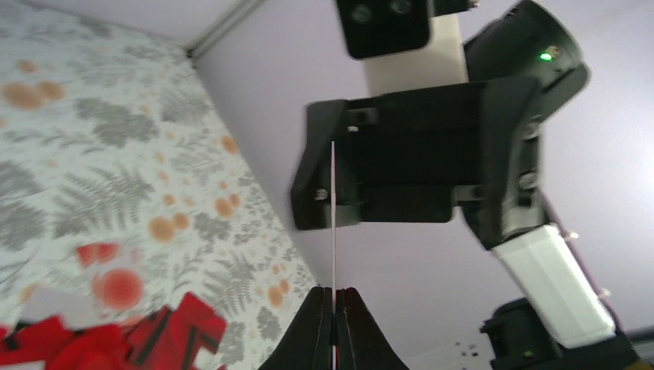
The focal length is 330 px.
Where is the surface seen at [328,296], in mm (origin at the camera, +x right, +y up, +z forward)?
(0, -29, 85)

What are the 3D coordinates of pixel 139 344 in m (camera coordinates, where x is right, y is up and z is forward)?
(-0.223, -0.190, 0.391)

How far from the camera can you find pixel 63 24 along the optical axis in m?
0.52

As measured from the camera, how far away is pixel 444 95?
0.511 feet

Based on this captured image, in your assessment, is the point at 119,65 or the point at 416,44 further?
the point at 119,65

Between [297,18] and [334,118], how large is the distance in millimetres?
674

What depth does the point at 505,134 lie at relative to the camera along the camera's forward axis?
4.30 inches

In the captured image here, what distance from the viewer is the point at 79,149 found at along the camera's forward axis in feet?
1.47

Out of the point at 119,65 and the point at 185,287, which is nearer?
the point at 185,287

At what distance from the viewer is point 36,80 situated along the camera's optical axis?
442mm

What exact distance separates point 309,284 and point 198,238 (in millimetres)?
302

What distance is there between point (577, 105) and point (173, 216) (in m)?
0.73

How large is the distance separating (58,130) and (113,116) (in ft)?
0.31

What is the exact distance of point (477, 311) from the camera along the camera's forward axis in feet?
2.45

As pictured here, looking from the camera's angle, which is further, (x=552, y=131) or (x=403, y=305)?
(x=403, y=305)

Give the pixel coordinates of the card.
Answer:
[333,208]

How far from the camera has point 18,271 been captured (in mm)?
336

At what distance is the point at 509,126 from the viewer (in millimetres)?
112
